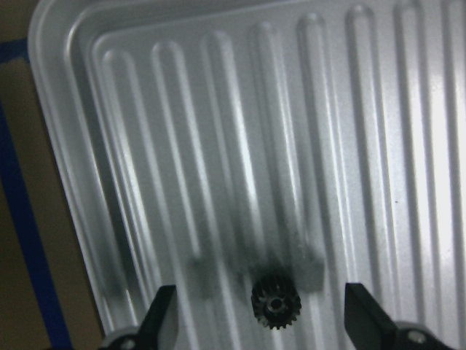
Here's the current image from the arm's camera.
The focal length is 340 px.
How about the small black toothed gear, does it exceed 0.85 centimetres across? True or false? true
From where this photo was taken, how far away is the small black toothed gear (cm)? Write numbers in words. fifteen centimetres
